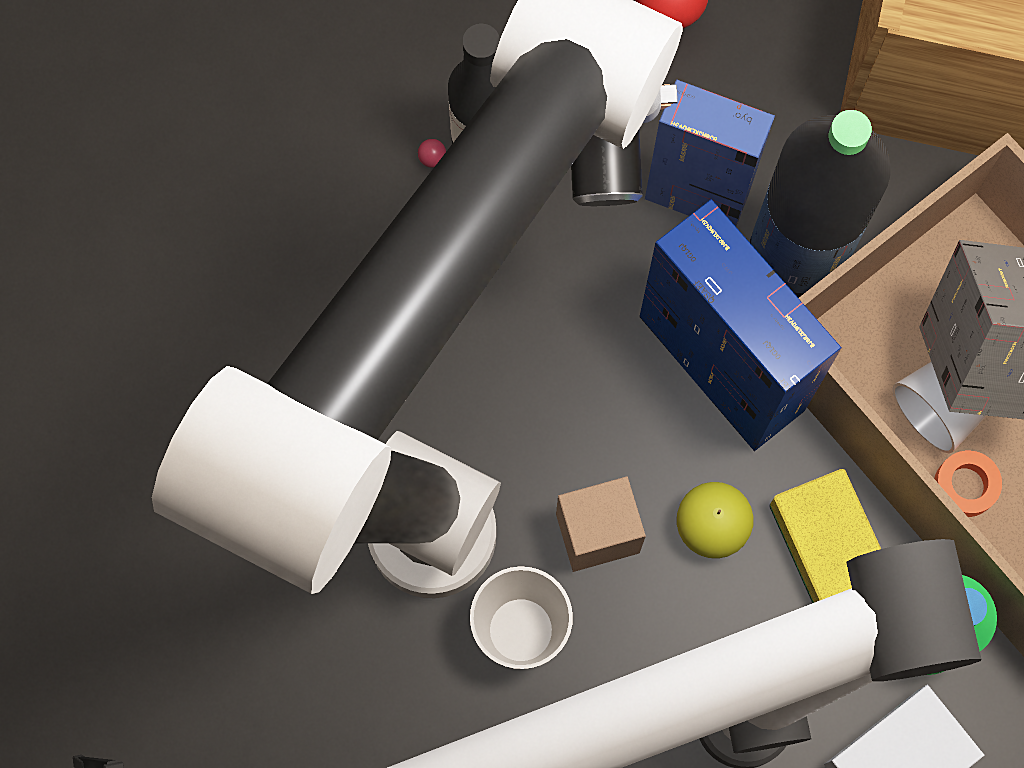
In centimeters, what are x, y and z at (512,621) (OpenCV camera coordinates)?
(0.0, 20.5, 169.5)

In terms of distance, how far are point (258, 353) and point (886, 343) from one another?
22.12 inches

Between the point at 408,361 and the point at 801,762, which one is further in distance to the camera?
the point at 801,762

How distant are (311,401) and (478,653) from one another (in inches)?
28.67

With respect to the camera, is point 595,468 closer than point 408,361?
No

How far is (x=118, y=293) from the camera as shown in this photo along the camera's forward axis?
1775mm

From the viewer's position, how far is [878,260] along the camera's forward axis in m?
1.726

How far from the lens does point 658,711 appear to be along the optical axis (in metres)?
1.093

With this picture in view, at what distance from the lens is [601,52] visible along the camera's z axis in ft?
3.890

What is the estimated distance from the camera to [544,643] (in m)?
1.690

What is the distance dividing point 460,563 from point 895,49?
561mm

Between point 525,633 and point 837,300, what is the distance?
40.7 cm

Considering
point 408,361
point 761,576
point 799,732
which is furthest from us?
point 761,576

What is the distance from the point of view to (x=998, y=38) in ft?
5.314

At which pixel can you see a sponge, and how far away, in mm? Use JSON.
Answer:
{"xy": [824, 531], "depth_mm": 1682}

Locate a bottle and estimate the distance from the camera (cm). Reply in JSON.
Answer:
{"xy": [821, 198], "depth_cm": 153.6}

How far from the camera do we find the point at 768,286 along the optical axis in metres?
1.560

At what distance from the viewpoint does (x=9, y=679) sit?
5.530 feet

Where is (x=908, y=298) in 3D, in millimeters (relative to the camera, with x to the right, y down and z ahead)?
(357, -77, 1771)
